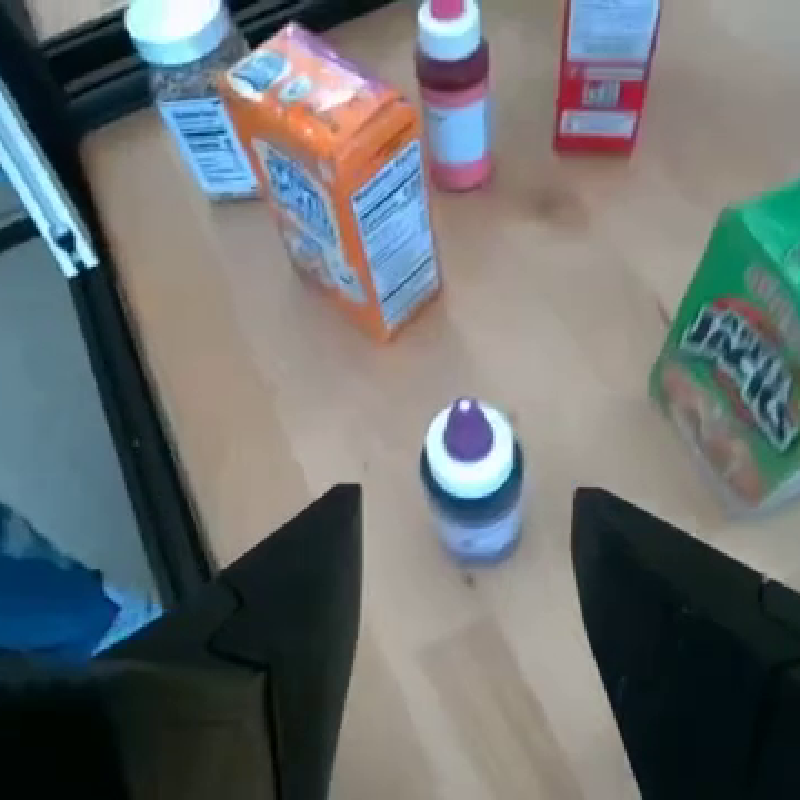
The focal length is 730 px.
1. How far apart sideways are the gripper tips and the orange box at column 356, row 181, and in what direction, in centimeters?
Left 2.9 centimeters.
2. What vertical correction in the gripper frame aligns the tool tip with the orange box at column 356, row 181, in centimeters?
Up 3.7 centimeters.
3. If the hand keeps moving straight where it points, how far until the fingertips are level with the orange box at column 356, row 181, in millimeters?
172 millimeters.
